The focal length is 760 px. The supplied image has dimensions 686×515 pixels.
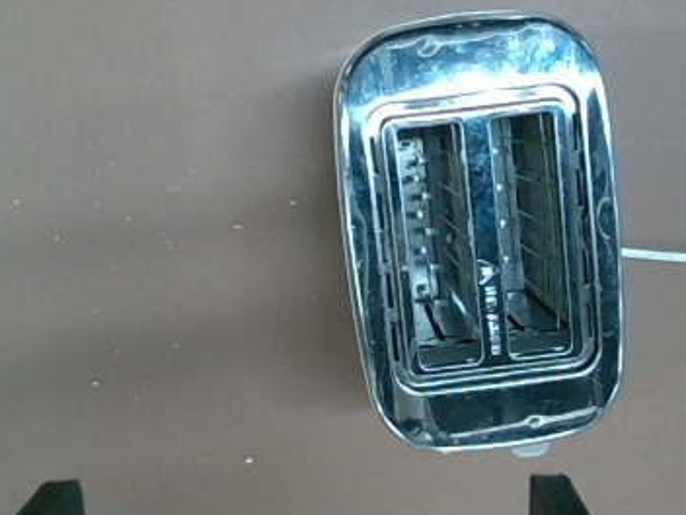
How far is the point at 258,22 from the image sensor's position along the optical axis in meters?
0.57

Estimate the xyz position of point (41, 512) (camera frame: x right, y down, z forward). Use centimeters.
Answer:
(-5.4, 4.5, 13.8)

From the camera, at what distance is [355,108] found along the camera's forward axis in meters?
0.41

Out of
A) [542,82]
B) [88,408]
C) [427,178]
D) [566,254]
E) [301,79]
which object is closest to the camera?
[542,82]

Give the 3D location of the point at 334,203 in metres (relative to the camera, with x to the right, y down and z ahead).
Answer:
(-0.007, -0.043, 0.597)

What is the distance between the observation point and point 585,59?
1.325 feet

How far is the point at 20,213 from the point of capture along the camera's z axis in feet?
1.97

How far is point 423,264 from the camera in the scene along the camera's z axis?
20.34 inches

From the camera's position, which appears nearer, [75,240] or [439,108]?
[439,108]

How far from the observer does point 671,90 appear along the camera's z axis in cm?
57.9

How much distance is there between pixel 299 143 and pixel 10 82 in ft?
0.75

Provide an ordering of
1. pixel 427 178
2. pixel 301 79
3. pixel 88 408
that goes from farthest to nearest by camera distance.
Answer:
pixel 88 408, pixel 301 79, pixel 427 178

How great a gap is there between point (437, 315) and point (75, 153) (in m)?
0.31

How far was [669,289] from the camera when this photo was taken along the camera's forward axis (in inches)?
23.95

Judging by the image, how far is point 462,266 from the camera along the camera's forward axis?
451mm

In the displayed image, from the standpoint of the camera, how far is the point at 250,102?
1.912 ft

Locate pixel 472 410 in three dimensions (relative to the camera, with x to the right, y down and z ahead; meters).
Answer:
(0.075, 0.088, 0.439)

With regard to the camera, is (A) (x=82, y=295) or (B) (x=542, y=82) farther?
(A) (x=82, y=295)

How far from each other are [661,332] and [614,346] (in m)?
0.21

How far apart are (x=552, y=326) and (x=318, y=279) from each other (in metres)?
0.21

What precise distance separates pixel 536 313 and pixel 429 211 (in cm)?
9.8

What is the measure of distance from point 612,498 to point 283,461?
279 millimetres

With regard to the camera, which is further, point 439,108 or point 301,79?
point 301,79
